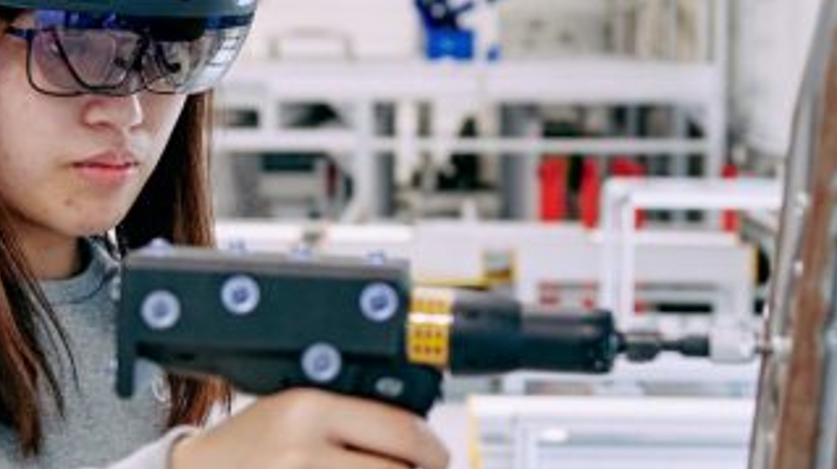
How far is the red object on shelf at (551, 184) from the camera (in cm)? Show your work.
Edge pixels: (553, 154), (552, 222)
Physical size ≈ 33.4 cm
Size in pixels = √((553 − 552)² + (222 − 154)²) = 68 px
Focal length ≈ 1610 px
Distance = focal length × physical size / size in pixels = 1610 × 33.4 / 68 = 790.8 cm
